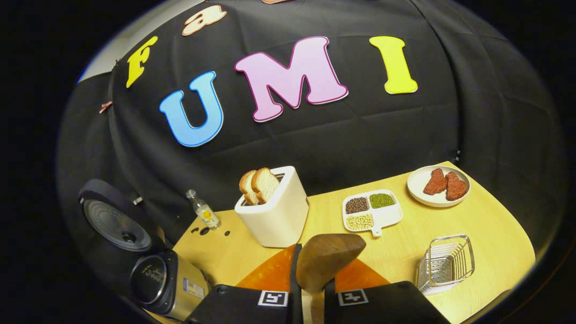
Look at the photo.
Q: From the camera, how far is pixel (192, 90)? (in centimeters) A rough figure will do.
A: 58
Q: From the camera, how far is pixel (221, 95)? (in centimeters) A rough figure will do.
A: 58
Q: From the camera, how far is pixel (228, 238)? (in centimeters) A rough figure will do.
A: 52
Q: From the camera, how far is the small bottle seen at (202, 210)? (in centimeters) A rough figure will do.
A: 55
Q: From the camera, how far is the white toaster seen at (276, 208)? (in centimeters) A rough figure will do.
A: 36
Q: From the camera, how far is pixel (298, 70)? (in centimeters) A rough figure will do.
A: 53
